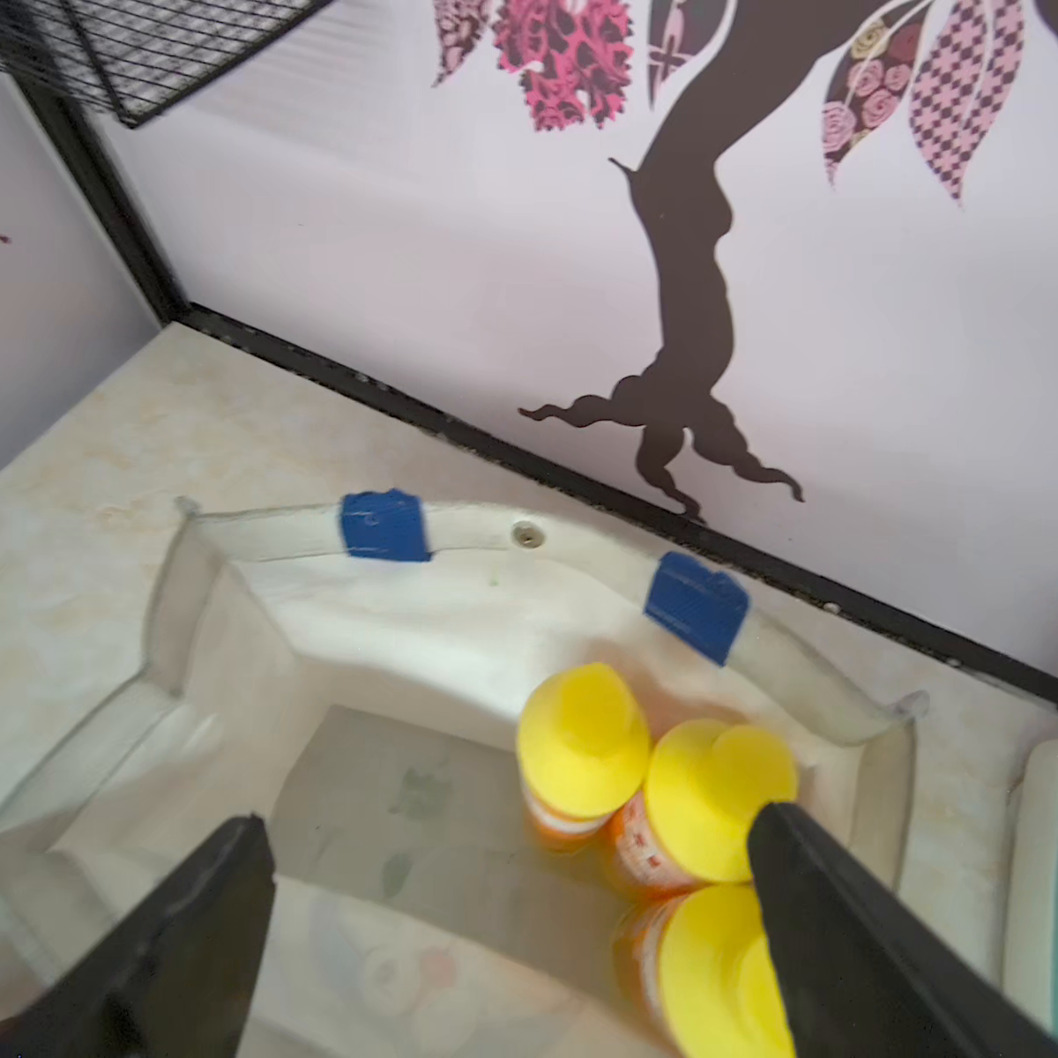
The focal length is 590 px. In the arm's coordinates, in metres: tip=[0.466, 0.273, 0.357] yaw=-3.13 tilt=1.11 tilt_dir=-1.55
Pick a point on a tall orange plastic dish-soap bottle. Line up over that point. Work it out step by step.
Tall orange plastic dish-soap bottle: pixel (689, 949)
Going straight down, the gripper lands at: (522, 954)
Offset right in the image ≈ 0.058 m
Offset up in the image ≈ -0.007 m
Image right, in the arm's axes = (cos(yaw), sin(yaw)) = (cos(-3.13), sin(-3.13)) = (-1.000, -0.012)
Image up, in the arm's axes = (-sin(yaw), cos(yaw)) = (0.012, -1.000)
Move = offset right × image right + offset up × image up = 0.058 × (-1.000, -0.012) + (-0.007) × (0.012, -1.000) = (-0.058, 0.006) m
Goal = tip + move = (0.466, 0.273) + (-0.058, 0.006) = (0.408, 0.279) m
Distance to move = √((-0.058)² + 0.006²) = 0.058 m
Lined up already (within 0.02 m)? 0.058 ≥ 0.02, so no
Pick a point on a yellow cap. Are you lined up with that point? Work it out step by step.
Yellow cap: pixel (584, 740)
Going straight down, the gripper lands at: (522, 954)
Offset right in the image ≈ 0.023 m
Offset up in the image ≈ 0.049 m
Image right, in the arm's axes = (cos(yaw), sin(yaw)) = (cos(-3.13), sin(-3.13)) = (-1.000, -0.012)
Image up, in the arm's axes = (-sin(yaw), cos(yaw)) = (0.012, -1.000)
Move = offset right × image right + offset up × image up = 0.023 × (-1.000, -0.012) + 0.049 × (0.012, -1.000) = (-0.022, -0.049) m
Goal = tip + move = (0.466, 0.273) + (-0.022, -0.049) = (0.444, 0.224) m
Distance to move = √((-0.022)² + (-0.049)²) = 0.054 m
Lined up (within 0.02 m)? 0.054 ≥ 0.02, so no
